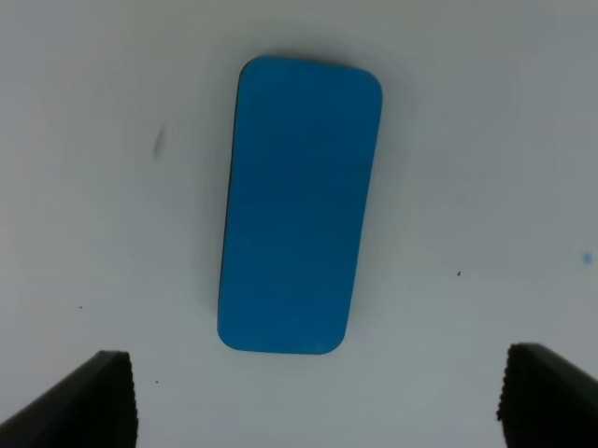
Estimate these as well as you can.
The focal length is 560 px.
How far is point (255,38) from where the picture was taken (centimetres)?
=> 19.4 cm from the camera.
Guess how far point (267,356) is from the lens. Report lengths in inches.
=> I'd say 8.9 in.
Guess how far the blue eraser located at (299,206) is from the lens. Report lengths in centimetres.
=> That's 19.6 cm.
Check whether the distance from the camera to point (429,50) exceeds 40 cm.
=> no
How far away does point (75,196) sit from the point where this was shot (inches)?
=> Maybe 7.9 in.
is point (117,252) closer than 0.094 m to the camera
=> no
